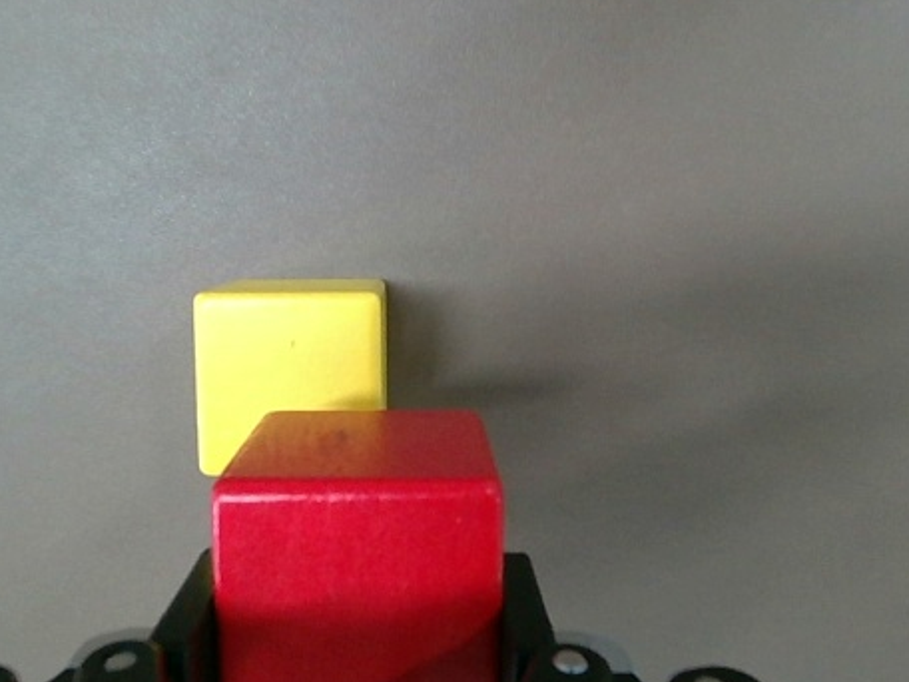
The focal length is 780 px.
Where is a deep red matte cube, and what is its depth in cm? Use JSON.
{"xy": [355, 519], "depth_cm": 13.1}
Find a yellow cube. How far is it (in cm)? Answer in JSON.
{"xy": [280, 345], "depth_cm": 20.0}
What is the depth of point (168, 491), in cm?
25.9
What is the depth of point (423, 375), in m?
0.25
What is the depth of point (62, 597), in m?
0.26
